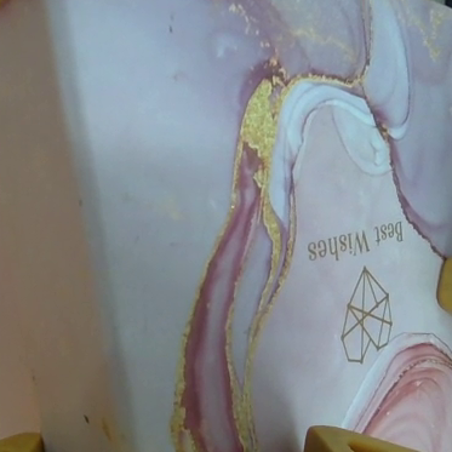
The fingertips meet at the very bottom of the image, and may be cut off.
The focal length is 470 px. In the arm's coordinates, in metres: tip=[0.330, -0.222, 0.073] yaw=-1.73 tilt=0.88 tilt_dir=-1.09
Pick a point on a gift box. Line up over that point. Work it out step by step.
Gift box: pixel (212, 232)
Going straight down, the gripper lands at: (174, 449)
Offset right in the picture ≈ -0.009 m, ignoring height (the point only appears right of the landing spot because of the viewpoint)
Offset up in the picture ≈ 0.041 m
Picture right, in the arm's axes = (cos(yaw), sin(yaw)) = (cos(-1.73), sin(-1.73)) = (-0.159, -0.987)
Picture up, in the arm's axes = (-sin(yaw), cos(yaw)) = (0.987, -0.159)
Move = offset right × picture right + offset up × picture up = -0.009 × (-0.159, -0.987) + 0.041 × (0.987, -0.159) = (0.042, 0.002) m
Target = tip + move = (0.330, -0.222) + (0.042, 0.002) = (0.372, -0.220) m
Length of the move = √(0.042² + 0.002²) = 0.042 m
Lined up before moving (within 0.02 m)? 0.042 ≥ 0.02, so no
